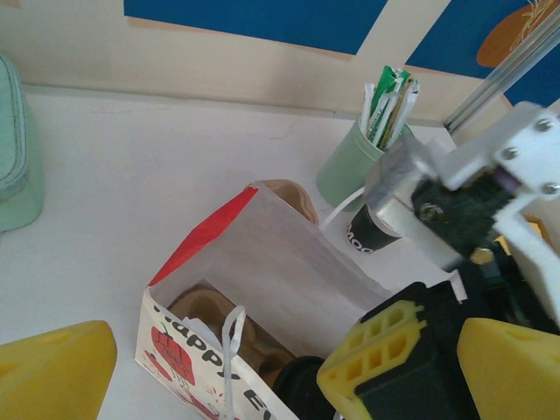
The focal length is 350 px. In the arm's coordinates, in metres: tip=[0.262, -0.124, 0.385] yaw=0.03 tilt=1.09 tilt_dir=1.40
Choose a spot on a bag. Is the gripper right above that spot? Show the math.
Bag: pixel (255, 251)
Going straight down, the gripper lands at: (171, 418)
Error right in the picture ≈ 0.043 m
Error up in the picture ≈ 0.130 m
Picture right, in the arm's axes = (cos(yaw), sin(yaw)) = (cos(0.03), sin(0.03)) = (1.000, 0.030)
Picture up, in the arm's axes = (-sin(yaw), cos(yaw)) = (-0.030, 1.000)
Move = error right * picture right + error up * picture up = 0.043 * (1.000, 0.030) + 0.130 * (-0.030, 1.000) = (0.039, 0.131) m
Goal = tip + move = (0.262, -0.124) + (0.039, 0.131) = (0.301, 0.007) m
Length of the move = sqrt(0.039^2 + 0.131^2) = 0.137 m
Lined up (within 0.02 m)? 0.137 >= 0.02, so no
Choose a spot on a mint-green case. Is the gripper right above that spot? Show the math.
Mint-green case: pixel (22, 190)
Going straight down, the gripper lands at: (171, 418)
Error right in the picture ≈ -0.208 m
Error up in the picture ≈ 0.216 m
Picture right, in the arm's axes = (cos(yaw), sin(yaw)) = (cos(0.03), sin(0.03)) = (1.000, 0.030)
Picture up, in the arm's axes = (-sin(yaw), cos(yaw)) = (-0.030, 1.000)
Move = error right * picture right + error up * picture up = -0.208 * (1.000, 0.030) + 0.216 * (-0.030, 1.000) = (-0.214, 0.210) m
Goal = tip + move = (0.262, -0.124) + (-0.214, 0.210) = (0.048, 0.086) m
Length of the move = sqrt((-0.214)^2 + 0.210^2) = 0.300 m
Lined up (within 0.02 m)? 0.300 >= 0.02, so no
